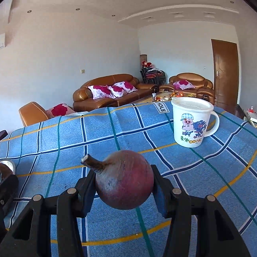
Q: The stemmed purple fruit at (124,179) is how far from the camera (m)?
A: 0.08 m
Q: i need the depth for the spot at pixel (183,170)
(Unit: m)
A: 0.19 m
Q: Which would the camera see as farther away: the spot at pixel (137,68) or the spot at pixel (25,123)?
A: the spot at pixel (137,68)
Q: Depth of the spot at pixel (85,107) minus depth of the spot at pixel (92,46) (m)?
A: -0.36 m
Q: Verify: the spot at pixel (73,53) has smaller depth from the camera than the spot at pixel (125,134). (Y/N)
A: N
